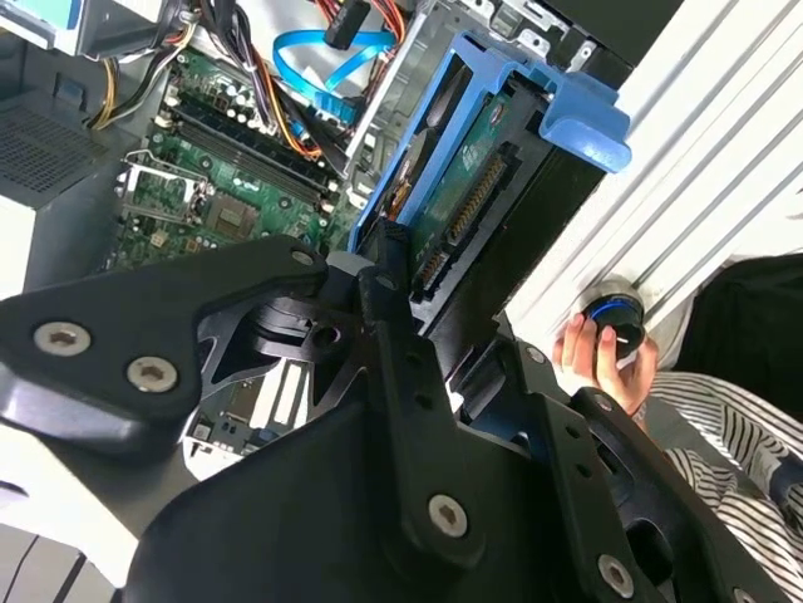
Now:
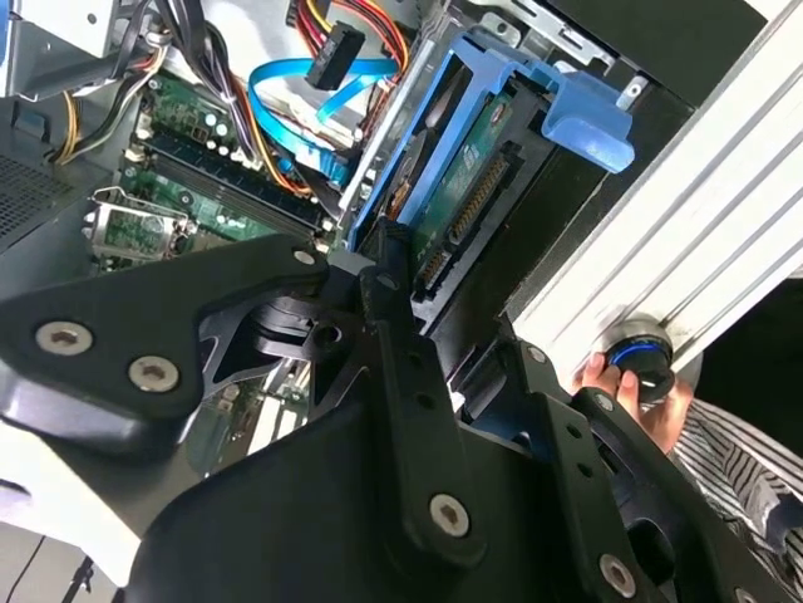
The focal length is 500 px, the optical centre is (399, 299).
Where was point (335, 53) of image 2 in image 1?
[347, 18]
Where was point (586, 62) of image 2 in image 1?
[545, 28]
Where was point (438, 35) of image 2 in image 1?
[429, 9]
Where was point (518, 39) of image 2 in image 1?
[492, 12]
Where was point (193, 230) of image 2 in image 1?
[212, 192]
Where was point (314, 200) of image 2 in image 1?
[321, 164]
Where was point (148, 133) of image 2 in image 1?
[176, 101]
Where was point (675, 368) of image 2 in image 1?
[647, 327]
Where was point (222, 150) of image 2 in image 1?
[241, 117]
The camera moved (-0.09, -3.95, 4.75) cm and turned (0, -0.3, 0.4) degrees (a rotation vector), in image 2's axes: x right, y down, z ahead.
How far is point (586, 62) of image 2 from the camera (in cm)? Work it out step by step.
Same point in image 1: (545, 28)
Lens distortion: small
With the camera's turn undone = (545, 28) rotated by (0, 0.3, -0.4) degrees = (546, 27)
Parallax in x = 546 - 586 = -40 px
Pixels from centre = 546 - 399 = 147 px
Depth = (focal length * move right - pixels from centre * move ahead) / parallax = (500 * (-0.09) - 147 * 4.75) / (-40) = (-45 - 698.25) / (-40) = -743.25 / (-40) = 18.6 cm
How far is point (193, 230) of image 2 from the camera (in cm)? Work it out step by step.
Same point in image 1: (212, 192)
Lens distortion: small
With the camera's turn undone = (212, 192) rotated by (0, 0.3, -0.4) degrees = (214, 194)
Parallax in y = 194 - 230 = -36 px
Pixels from centre = 194 - 299 = -105 px
Depth = (focal length * move down - pixels from centre * move ahead) / parallax = (500 * (-3.95) - (-105) * 4.75) / (-36) = (-1975 - (-498.75)) / (-36) = -1476.25 / (-36) = 41.0 cm
